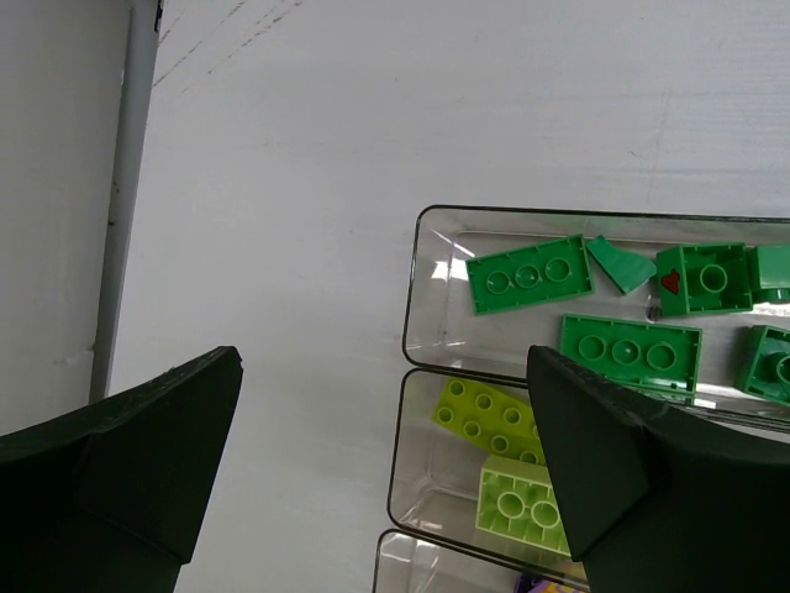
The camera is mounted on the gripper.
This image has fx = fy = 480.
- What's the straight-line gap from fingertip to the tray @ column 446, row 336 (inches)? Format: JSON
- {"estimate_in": 5.5}
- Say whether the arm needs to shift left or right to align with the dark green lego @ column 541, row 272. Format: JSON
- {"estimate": "right"}
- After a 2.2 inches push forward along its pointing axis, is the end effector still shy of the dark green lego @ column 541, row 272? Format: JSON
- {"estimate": true}
